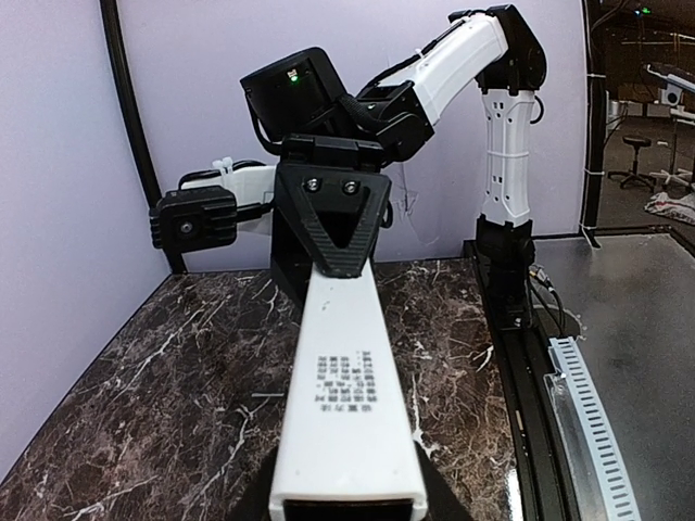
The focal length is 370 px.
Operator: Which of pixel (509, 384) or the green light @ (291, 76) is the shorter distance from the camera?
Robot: the green light @ (291, 76)
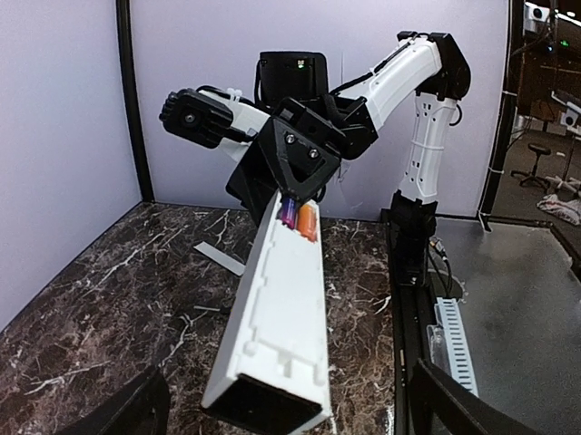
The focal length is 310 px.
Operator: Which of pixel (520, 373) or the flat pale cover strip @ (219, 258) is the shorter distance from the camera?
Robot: pixel (520, 373)
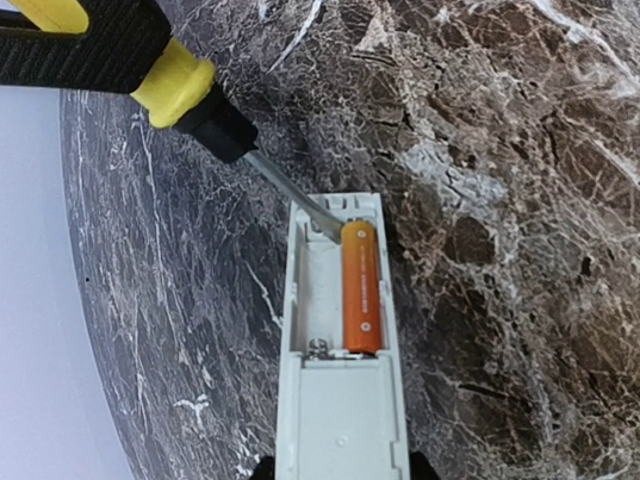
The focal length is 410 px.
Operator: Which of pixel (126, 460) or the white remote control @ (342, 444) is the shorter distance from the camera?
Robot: the white remote control @ (342, 444)
